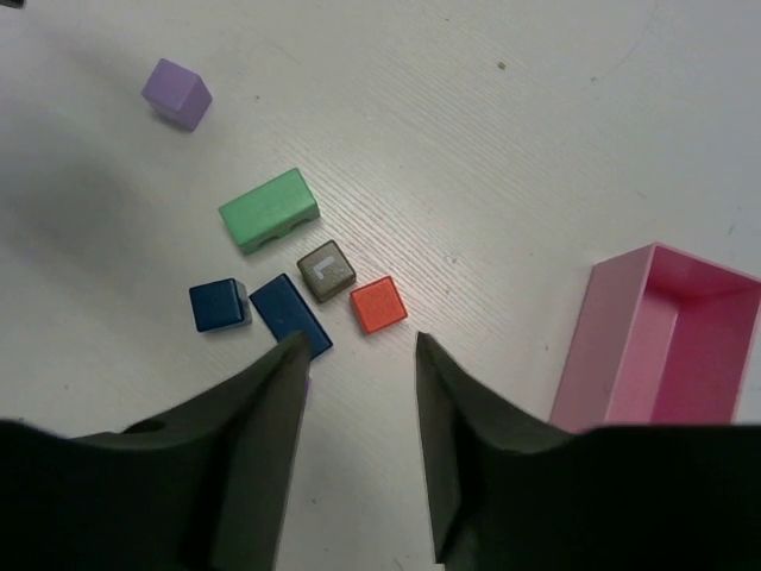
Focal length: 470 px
Operator: Which way does the red block at column 378, row 308 slide in the picture if it's pulled away from the purple cube at column 175, row 92, left or right? Answer in JSON.
Robot: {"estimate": "right"}
Operator: Which side of the photo, top or bottom, should a crop start from so that the red block at column 378, row 308 disappears before the purple cube at column 175, row 92? Answer in JSON.
Robot: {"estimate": "bottom"}
Operator: Switching this landscape shot to portrait by rotating it 90 degrees to the left, is the purple cube at column 175, row 92 above or below the red block at column 378, row 308? Answer in JSON.
Robot: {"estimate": "below"}
Operator: If this photo were flipped upside down, would the red block at column 378, row 308 appear below the purple cube at column 175, row 92? Answer in JSON.
Robot: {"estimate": "no"}
